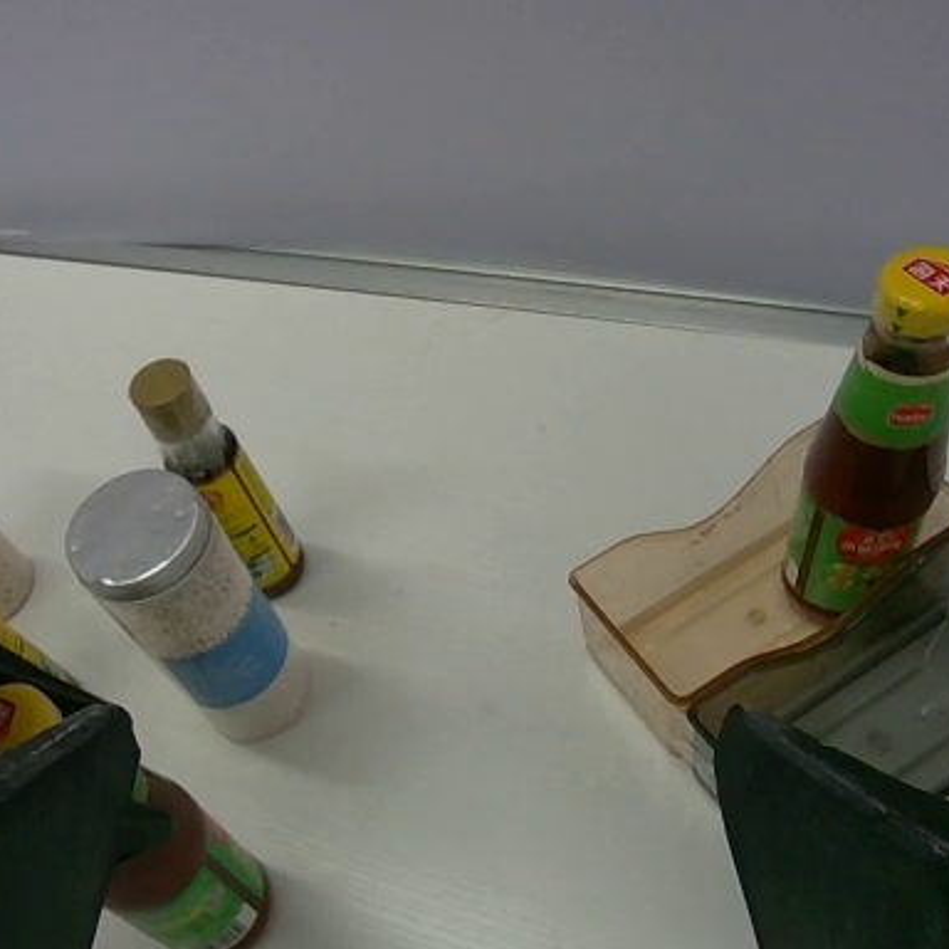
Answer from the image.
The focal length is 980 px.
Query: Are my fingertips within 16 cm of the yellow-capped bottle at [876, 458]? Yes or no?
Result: No.
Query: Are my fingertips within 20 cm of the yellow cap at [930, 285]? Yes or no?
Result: No.
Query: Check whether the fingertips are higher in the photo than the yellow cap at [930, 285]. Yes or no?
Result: No.
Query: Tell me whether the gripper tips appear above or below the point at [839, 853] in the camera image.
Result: Above.
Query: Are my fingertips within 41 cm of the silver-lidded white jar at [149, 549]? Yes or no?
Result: Yes.
